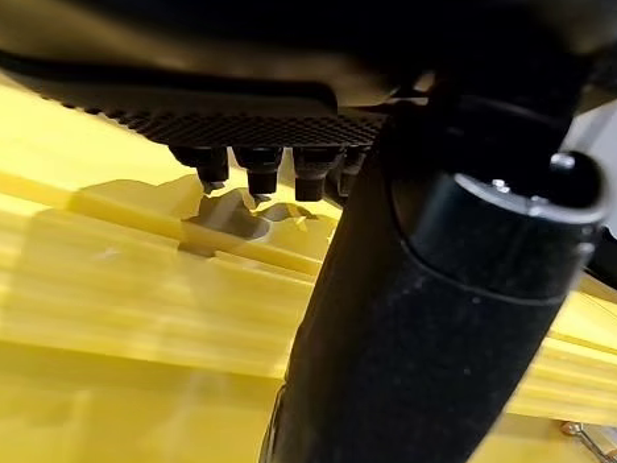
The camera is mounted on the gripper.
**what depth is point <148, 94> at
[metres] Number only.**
0.064

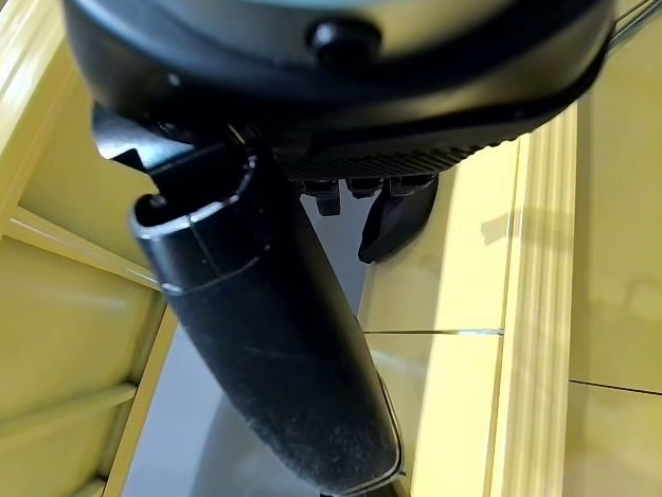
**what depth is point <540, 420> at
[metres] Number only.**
0.218

